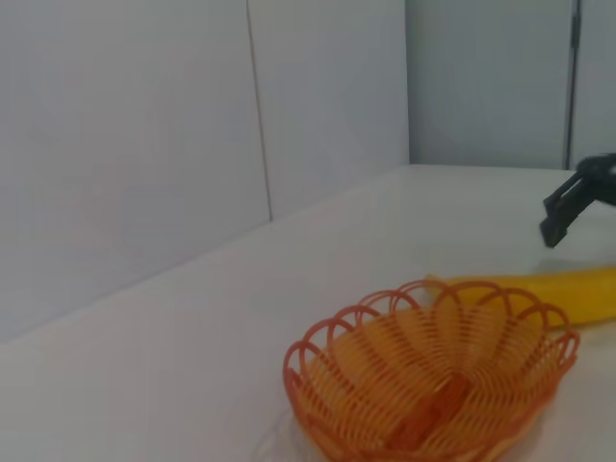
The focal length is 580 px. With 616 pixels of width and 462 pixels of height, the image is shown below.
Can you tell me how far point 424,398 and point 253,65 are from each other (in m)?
0.468

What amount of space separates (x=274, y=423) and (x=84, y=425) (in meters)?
0.118

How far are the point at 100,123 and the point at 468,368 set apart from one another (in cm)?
37.6

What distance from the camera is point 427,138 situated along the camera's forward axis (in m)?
1.037

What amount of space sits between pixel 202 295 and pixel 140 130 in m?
0.171

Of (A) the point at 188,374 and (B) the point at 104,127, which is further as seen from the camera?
(B) the point at 104,127

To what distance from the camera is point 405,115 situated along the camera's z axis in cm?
102.1

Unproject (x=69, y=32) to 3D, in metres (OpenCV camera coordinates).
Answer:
(-0.194, -0.169, 0.495)

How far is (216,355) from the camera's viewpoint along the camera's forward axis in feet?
1.413

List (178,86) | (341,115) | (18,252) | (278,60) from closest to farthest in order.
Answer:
(18,252)
(178,86)
(278,60)
(341,115)

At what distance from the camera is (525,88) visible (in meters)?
0.912

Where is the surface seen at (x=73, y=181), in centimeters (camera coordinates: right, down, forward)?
(-19.9, -4.6, 51.7)

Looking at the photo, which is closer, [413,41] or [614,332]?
[614,332]

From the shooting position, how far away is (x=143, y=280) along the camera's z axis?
1.947 ft

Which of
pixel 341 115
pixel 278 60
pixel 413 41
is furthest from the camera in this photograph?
pixel 413 41

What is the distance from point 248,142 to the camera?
0.697 metres

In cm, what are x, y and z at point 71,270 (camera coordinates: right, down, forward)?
(-20.5, 3.3, 52.7)

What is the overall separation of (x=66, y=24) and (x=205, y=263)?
0.264m

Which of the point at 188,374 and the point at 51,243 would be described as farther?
the point at 51,243

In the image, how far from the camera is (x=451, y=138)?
3.319 ft

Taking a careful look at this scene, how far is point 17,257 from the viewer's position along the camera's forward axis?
48.4 cm

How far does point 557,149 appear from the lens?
2.993 feet

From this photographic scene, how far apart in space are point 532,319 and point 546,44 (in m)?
0.633
